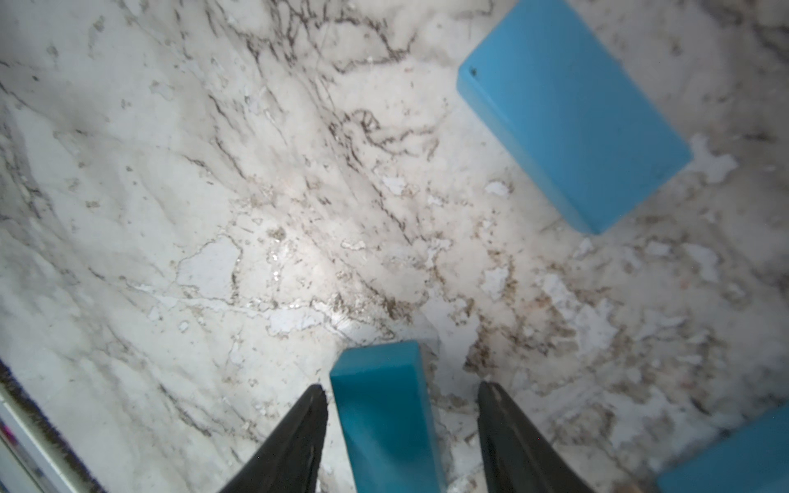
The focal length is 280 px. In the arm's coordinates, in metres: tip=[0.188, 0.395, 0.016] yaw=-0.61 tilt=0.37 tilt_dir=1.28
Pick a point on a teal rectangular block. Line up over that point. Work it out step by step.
Teal rectangular block: pixel (384, 418)
Going straight down, the gripper lands at: (398, 402)
Error right in the image ≈ -0.003 m
Error up in the image ≈ -0.002 m
Image right, in the arm's axes = (cos(yaw), sin(yaw)) = (cos(-0.61), sin(-0.61)) = (0.820, -0.573)
Image up, in the arm's axes = (-sin(yaw), cos(yaw)) = (0.573, 0.820)
Move = error right · image right + error up · image up = -0.003 · (0.820, -0.573) + (-0.002) · (0.573, 0.820) = (-0.004, 0.000) m
Goal = tip + move = (0.188, 0.395) + (-0.004, 0.000) = (0.184, 0.395) m
Distance to move = √((-0.004)² + 0.000²) = 0.004 m
Lined up to begin with (within 0.02 m)? 0.004 < 0.02, so yes
